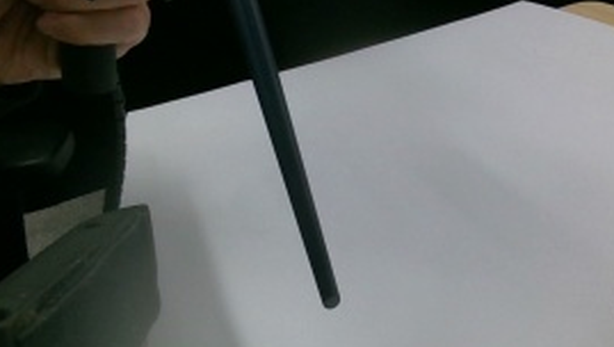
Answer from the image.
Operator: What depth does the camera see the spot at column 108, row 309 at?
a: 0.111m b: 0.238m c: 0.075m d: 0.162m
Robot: c
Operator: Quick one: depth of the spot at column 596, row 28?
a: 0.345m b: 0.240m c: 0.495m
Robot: c
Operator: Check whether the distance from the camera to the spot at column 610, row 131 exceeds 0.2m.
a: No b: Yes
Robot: b
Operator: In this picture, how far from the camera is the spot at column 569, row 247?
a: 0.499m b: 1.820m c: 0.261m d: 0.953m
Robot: c
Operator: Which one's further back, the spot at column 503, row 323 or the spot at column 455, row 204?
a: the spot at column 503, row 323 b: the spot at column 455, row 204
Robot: b
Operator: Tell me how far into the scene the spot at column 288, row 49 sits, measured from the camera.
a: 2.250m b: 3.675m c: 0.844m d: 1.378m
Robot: c
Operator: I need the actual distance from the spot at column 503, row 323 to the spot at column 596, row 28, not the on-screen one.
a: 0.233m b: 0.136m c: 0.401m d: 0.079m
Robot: c
